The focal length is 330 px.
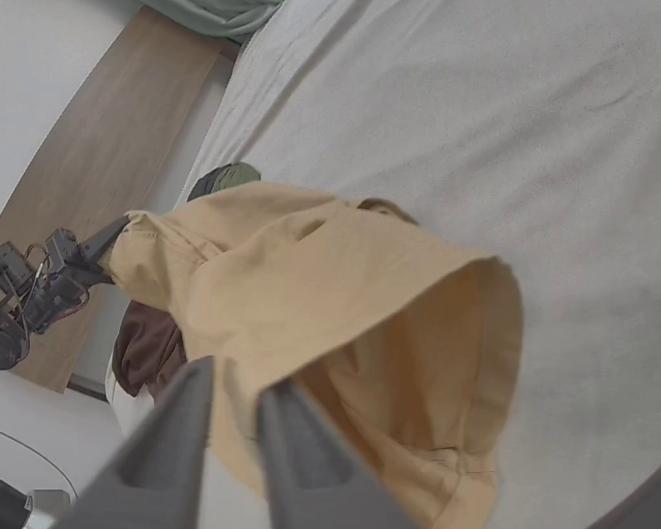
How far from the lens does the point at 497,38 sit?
251 mm

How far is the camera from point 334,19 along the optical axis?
549 millimetres

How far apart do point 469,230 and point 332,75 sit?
0.36 metres

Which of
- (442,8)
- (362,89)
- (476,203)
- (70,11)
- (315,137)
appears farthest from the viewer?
(70,11)

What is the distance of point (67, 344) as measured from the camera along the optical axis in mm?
766

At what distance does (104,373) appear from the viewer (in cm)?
85.5

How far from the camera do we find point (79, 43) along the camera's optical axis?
0.80m

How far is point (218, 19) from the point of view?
39.07 inches

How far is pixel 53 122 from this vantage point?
76.2 centimetres

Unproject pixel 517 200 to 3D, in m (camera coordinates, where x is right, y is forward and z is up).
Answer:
(0.126, 0.216, 0.036)

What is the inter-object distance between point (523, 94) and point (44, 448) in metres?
1.30

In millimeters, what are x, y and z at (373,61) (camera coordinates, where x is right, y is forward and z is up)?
(69, 395, 259)

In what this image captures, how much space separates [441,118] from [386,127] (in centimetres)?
7.0

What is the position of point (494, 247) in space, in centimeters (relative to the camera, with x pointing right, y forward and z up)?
(10.9, 22.1, 0.7)

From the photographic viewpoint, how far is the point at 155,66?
96.4 centimetres

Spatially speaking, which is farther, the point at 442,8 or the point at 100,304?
the point at 100,304

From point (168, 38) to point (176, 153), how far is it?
496 mm

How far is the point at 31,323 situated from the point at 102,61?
1016mm

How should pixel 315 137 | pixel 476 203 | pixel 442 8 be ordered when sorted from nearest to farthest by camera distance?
pixel 476 203
pixel 442 8
pixel 315 137

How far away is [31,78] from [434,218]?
1.28 m

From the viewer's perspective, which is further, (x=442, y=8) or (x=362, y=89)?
(x=362, y=89)

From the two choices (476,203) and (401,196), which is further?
(401,196)

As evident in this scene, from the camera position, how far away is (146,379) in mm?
535
